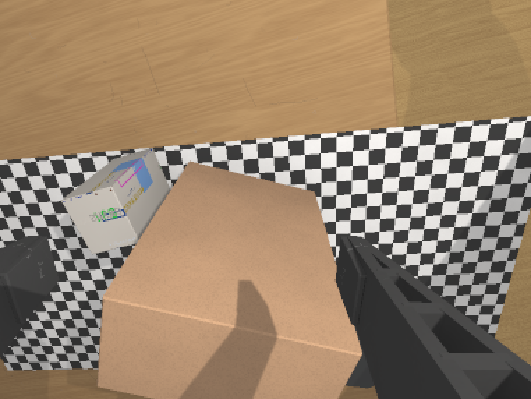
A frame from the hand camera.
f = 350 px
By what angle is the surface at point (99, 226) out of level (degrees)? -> 0
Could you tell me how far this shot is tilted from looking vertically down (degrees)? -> 25
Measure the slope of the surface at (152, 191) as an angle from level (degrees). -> 90
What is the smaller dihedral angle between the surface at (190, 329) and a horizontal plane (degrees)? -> 0
